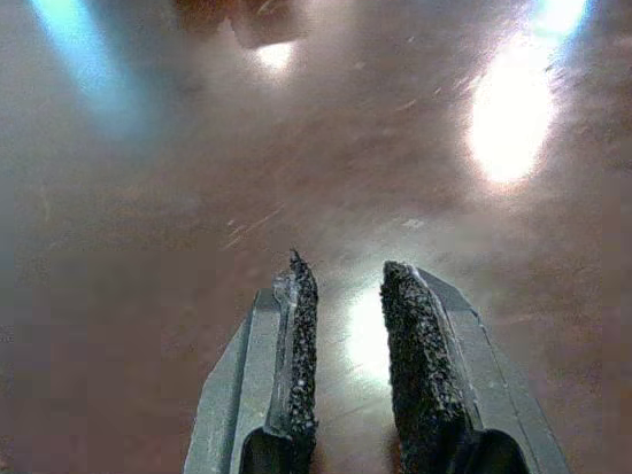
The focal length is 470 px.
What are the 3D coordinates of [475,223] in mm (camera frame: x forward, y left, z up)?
(151, -51, 5)

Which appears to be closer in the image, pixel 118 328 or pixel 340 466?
pixel 340 466

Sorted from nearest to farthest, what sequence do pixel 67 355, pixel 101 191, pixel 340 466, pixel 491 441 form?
pixel 491 441, pixel 340 466, pixel 67 355, pixel 101 191

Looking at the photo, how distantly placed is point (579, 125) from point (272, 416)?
16.9 centimetres

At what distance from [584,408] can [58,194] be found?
20.2 cm

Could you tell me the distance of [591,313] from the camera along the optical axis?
4.93 inches

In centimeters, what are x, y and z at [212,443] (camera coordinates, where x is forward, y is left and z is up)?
(6.4, 1.4, -2.8)

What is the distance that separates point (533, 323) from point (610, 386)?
22 mm

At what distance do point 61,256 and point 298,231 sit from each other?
88 mm

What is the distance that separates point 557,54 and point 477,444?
0.213 m

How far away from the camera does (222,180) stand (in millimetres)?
183

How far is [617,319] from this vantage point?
0.404ft

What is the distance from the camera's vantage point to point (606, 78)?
19.9 cm

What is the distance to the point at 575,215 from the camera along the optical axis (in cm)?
14.8

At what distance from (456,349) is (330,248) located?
0.081m

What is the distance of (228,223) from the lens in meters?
0.165

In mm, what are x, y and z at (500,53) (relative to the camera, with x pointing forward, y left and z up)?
(226, -89, 89)

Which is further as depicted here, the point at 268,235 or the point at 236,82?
the point at 236,82

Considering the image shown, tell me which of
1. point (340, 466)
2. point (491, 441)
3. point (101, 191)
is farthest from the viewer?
point (101, 191)

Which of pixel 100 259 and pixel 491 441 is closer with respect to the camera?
pixel 491 441

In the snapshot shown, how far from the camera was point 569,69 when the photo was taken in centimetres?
20.8

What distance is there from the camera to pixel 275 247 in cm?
15.4

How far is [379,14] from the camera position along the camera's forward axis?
284mm
